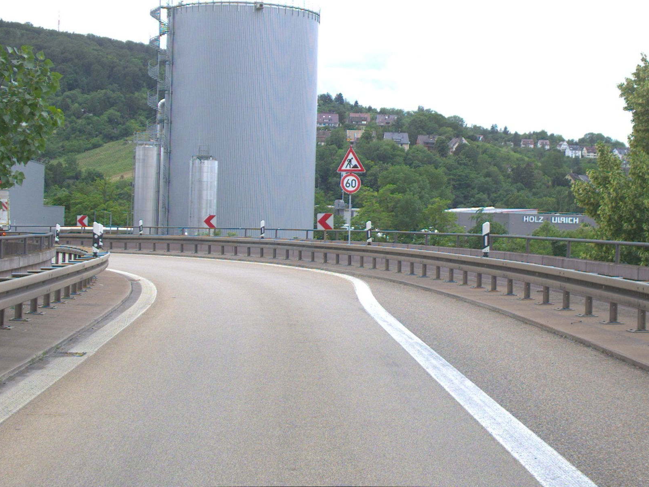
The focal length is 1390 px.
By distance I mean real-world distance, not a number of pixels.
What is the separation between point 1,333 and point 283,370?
14.5 feet

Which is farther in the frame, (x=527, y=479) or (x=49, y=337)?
(x=49, y=337)

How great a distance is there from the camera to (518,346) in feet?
53.9

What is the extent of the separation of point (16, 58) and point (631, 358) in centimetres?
712

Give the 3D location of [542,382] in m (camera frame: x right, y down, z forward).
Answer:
(2.04, 1.29, 13.04)

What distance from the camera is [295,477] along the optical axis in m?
8.19

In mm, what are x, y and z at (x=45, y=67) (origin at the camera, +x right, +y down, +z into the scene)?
(-2920, -1824, 14528)

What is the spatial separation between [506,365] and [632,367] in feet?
4.17

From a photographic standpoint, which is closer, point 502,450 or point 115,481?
point 115,481

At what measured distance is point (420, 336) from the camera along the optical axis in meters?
17.8

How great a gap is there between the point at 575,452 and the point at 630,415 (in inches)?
76.0

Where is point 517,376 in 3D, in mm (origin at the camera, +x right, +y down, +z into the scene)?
(1878, 1279, 13551)

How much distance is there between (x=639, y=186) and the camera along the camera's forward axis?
3100cm

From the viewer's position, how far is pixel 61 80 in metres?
14.5

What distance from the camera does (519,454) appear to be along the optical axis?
29.7 feet

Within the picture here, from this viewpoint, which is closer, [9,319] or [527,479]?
[527,479]

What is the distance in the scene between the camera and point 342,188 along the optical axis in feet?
134

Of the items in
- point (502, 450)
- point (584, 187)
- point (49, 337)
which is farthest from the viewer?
point (584, 187)

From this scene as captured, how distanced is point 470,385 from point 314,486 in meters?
5.09

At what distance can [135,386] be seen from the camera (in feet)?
40.5

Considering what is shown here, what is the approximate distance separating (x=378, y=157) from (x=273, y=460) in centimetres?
3240

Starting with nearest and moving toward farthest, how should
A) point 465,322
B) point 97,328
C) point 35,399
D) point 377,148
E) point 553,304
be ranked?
point 35,399, point 97,328, point 465,322, point 553,304, point 377,148

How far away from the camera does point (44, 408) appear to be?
35.7 feet
